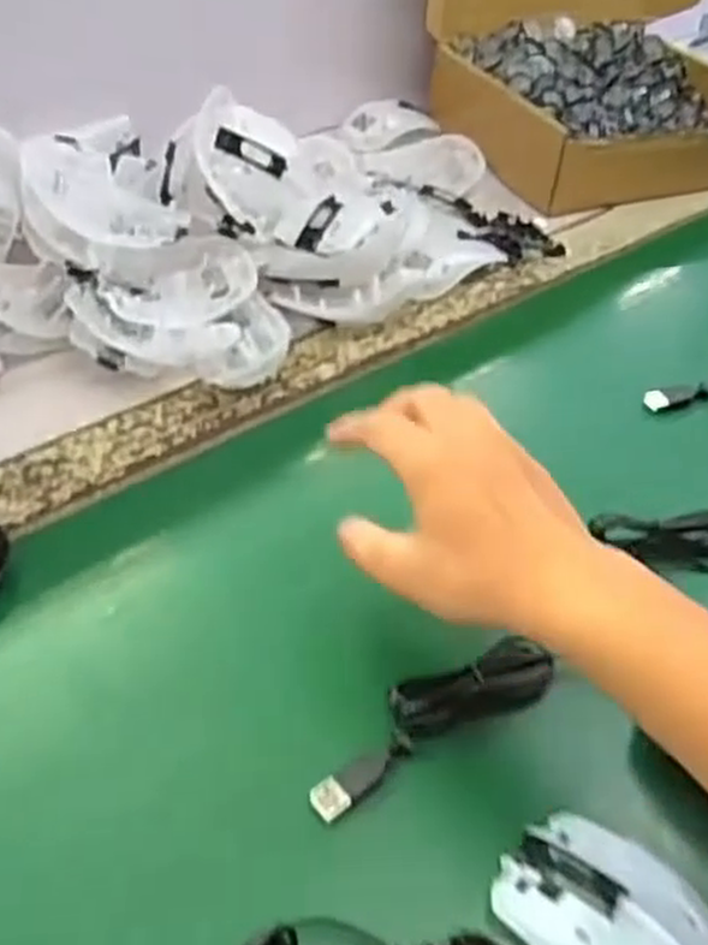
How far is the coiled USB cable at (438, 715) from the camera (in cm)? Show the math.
Endpoints: (307, 798), (549, 653)
Actual span ≈ 12.5 cm
Span in the image = √((549 - 307)² + (798 - 653)²) = 282 px
Focal length ≈ 940 px
Depth = focal length · actual span / span in the image = 940 · 12.5 / 282 = 41.7 cm
